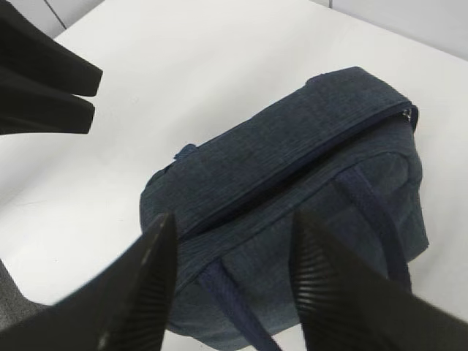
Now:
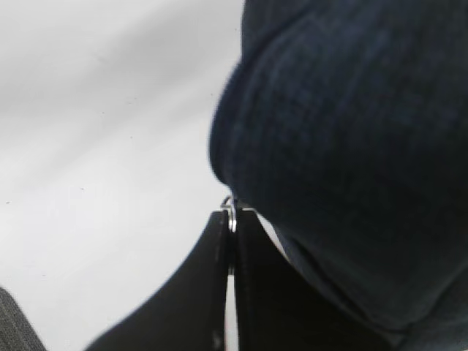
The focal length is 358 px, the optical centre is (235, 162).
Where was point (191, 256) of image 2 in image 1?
on the gripper
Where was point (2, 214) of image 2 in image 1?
[41, 271]
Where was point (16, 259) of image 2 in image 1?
[51, 299]
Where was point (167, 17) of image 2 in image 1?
[138, 124]
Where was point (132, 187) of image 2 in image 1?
[113, 256]
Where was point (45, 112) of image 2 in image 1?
[62, 200]
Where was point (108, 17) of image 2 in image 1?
[100, 122]
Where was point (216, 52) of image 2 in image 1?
[167, 157]
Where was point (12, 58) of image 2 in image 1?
[38, 154]
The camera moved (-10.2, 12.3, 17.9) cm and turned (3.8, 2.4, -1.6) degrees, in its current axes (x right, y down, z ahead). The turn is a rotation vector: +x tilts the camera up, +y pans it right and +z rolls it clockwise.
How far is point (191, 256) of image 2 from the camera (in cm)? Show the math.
In image 1: it moves with the camera, so can't triangulate
Estimated depth ≈ 8.9 cm
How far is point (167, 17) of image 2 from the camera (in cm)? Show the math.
In image 1: (138, 124)
Lens distortion: small
With the camera's turn undone = (138, 124) rotated by (-3.8, -2.4, 1.6) degrees = (123, 145)
Disparity in y = 145 - 17 = 128 px
Pixels from centre = 145 - 162 = -17 px
Depth = (focal length × move down - pixels from centre × move ahead) / disparity = (358 × 12.3 - (-17) × 17.9) / 128 = (4403.4 - (-304.3)) / 128 = 4707.7 / 128 = 36.8 cm
